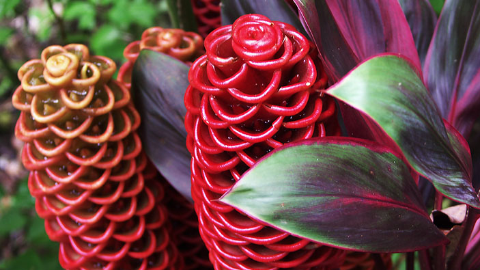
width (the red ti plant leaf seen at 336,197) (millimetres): 60
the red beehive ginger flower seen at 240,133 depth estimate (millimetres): 345
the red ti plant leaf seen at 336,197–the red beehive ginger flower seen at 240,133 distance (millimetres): 66
